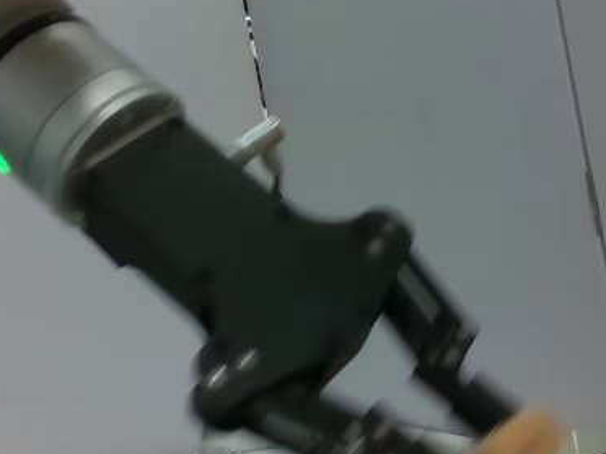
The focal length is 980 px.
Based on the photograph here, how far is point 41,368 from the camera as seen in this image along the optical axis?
0.914 metres

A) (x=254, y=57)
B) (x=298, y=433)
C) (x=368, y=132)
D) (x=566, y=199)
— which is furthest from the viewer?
(x=254, y=57)

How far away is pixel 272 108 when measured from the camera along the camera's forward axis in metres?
1.018

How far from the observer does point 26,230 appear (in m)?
0.911

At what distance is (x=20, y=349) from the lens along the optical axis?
35.68 inches

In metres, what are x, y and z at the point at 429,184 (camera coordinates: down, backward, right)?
(-0.036, -0.836, 0.107)

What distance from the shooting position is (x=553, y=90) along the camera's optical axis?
2.308ft

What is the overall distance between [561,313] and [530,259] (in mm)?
46

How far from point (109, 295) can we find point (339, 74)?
0.303m

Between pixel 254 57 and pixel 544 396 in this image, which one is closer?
pixel 544 396

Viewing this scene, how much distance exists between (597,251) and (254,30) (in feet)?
1.538

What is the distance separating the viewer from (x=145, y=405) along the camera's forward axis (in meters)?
0.958

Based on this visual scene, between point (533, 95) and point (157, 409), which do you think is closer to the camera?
point (533, 95)

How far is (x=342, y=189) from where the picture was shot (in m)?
0.942

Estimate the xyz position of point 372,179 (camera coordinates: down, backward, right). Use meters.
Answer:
(-0.043, -0.899, 0.063)

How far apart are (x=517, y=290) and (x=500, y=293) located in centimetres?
1.9

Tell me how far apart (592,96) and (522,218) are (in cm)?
11.8

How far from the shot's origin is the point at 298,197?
1.007m

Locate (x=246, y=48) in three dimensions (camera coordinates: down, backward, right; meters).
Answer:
(-0.188, -1.023, -0.059)

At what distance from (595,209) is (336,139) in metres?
0.305

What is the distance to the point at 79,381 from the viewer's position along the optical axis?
3.049 feet

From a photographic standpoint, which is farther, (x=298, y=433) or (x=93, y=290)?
(x=93, y=290)

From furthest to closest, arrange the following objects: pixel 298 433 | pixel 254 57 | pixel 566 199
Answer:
pixel 254 57, pixel 566 199, pixel 298 433
